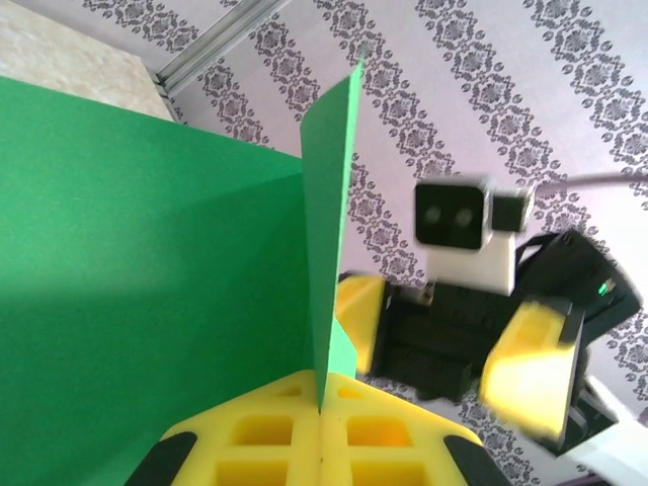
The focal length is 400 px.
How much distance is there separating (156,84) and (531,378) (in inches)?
31.13

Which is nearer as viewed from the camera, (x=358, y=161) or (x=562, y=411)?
(x=562, y=411)

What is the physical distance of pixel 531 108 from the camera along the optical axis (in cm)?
61.8

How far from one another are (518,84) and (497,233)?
1.731 ft

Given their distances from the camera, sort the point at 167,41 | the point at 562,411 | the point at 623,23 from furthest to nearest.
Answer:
1. the point at 167,41
2. the point at 623,23
3. the point at 562,411

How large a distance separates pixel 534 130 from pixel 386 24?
299mm

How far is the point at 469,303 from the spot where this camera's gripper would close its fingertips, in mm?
140

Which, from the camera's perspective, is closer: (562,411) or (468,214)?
(562,411)

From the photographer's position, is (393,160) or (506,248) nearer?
(506,248)

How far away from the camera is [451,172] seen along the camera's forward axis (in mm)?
667

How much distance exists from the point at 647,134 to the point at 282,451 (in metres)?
0.740

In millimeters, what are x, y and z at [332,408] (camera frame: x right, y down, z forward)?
(3, 30, 73)

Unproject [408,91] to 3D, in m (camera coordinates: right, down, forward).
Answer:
(0.154, -0.262, 0.671)

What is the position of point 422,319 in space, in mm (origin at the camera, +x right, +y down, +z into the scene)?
(59, 41, 222)

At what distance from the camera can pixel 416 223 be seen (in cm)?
22.3

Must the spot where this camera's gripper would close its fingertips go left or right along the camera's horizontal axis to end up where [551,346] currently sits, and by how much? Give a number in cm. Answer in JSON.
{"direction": "right", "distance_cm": 8.2}

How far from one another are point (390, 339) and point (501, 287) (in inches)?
2.65

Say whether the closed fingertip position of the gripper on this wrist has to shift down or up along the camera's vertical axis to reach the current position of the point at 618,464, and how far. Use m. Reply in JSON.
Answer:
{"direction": "down", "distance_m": 0.146}

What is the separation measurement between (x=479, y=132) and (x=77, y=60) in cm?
60.7

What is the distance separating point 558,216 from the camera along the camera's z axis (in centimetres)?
63.3

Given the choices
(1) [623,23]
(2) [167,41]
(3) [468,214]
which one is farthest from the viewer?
(2) [167,41]

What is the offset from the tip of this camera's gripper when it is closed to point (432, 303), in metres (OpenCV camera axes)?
(0.062, -0.003, 0.125)

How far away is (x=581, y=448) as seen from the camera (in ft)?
1.040

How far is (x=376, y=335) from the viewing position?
0.755ft

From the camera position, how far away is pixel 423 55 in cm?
65.6

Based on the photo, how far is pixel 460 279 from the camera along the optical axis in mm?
213

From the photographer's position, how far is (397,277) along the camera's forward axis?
719 mm
